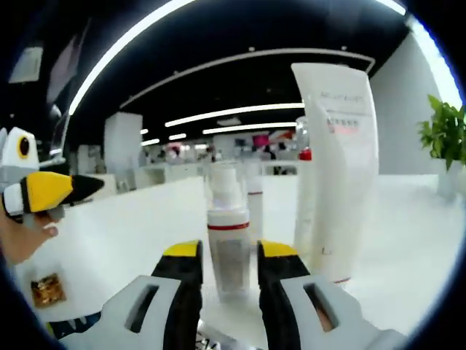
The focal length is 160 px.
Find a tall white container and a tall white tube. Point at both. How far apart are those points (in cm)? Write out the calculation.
Tall white container: pixel (227, 213), depth ≈ 9.1 cm
Tall white tube: pixel (336, 91), depth ≈ 6.7 cm
Difference across the image ≈ 9.8 cm
Depth difference = 9.1 - 6.7 = 2.4 cm
Distance = √(difference across the image² + depth difference²) = √(9.8² + 2.4²) = 10.1 cm
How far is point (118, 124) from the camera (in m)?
3.33
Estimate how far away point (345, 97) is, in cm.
6.6
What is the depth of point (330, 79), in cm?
6.8
